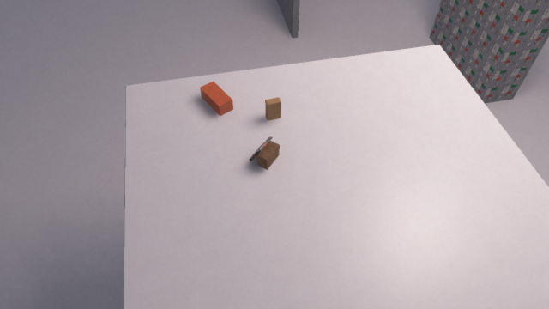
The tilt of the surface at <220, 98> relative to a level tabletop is 1°.
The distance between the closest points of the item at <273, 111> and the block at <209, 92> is 103 mm.
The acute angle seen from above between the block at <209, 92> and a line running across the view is 52°.
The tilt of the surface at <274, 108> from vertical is 1°.
